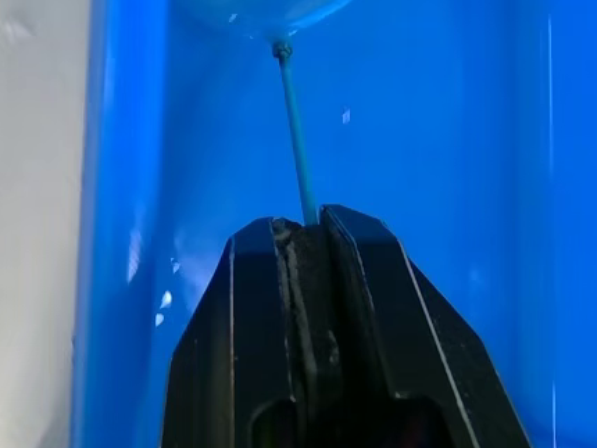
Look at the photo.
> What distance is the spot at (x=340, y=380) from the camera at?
roughly 6.3 centimetres
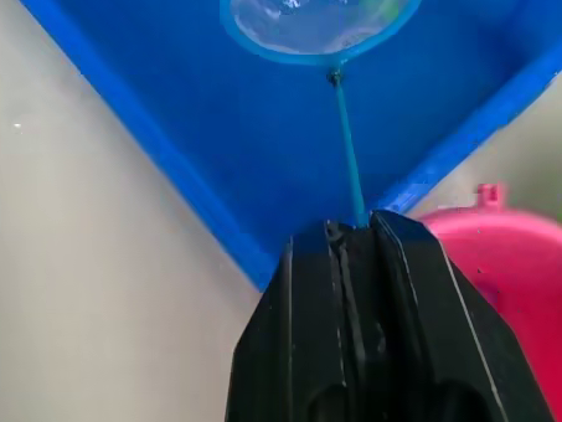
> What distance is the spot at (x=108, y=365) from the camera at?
roughly 23.8 centimetres
